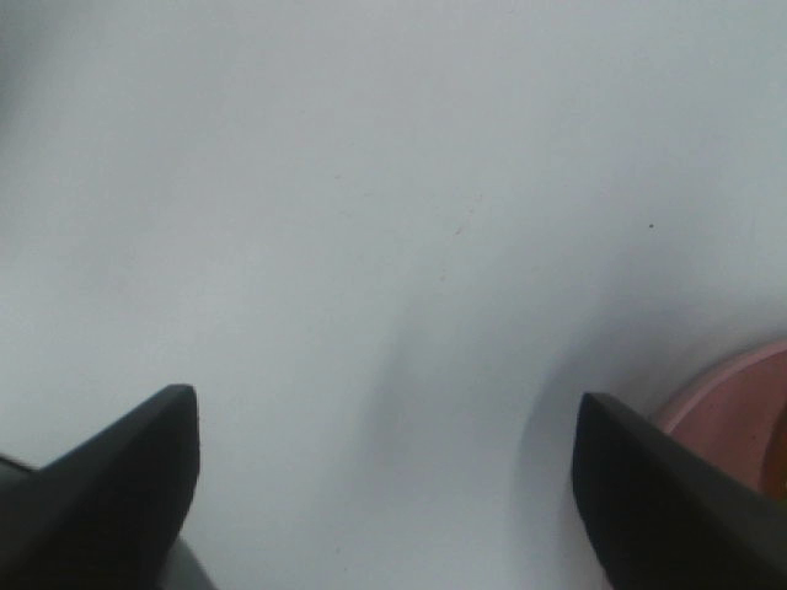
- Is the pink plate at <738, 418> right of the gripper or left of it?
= right
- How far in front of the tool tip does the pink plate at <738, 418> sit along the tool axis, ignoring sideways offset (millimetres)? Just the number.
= 107
